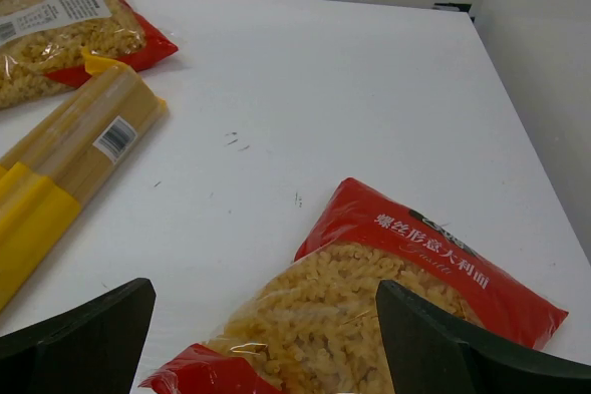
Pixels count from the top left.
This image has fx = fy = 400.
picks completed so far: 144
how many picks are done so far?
144 picks

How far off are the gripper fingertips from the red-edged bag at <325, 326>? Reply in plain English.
Distance from the fingertips to the red-edged bag at <325, 326>: 69 millimeters.

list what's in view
two bags of spiral pasta, a pack of spaghetti, black gripper fingers

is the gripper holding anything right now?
No, the jaws are open, with a bag of pasta lying between them but not clearly gripped.

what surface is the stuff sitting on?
It's on a plain white surface with a few dark scuff marks.

